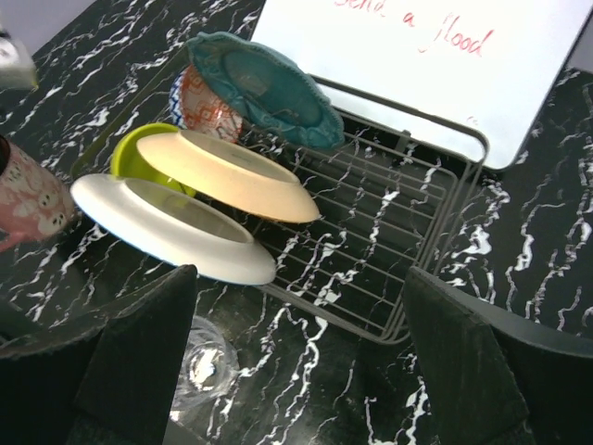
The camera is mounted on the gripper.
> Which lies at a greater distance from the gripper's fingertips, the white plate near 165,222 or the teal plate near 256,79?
teal plate
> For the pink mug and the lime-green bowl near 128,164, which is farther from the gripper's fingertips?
pink mug
